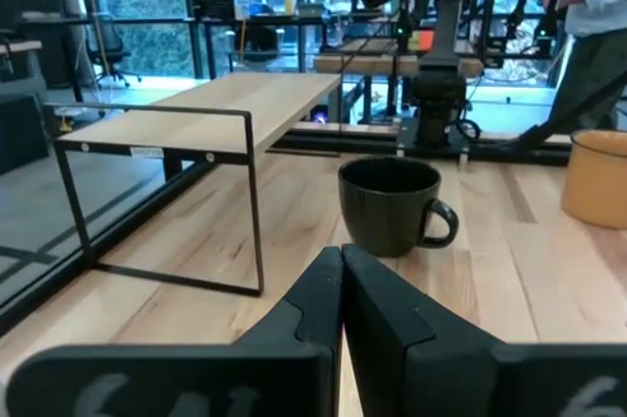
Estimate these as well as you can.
Query: Suppose the handle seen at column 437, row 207 gets flicked horizontally so it crosses the whole picture before leaving. Does it go left or right?
Result: Left
Query: Which side of the handle do I put my fingers on to slide it farther from the gripper, left or right, in the camera view?
Result: Left
